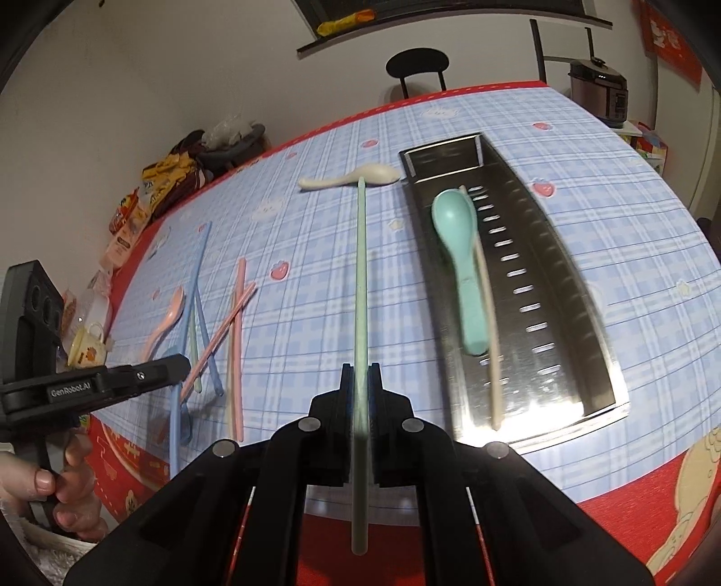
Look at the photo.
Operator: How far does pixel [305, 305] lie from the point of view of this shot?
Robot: about 25.3 centimeters
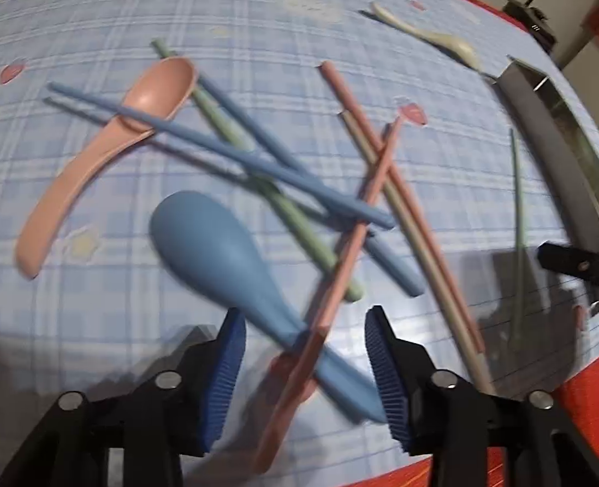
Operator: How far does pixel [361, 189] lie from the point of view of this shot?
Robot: about 19.4 centimeters
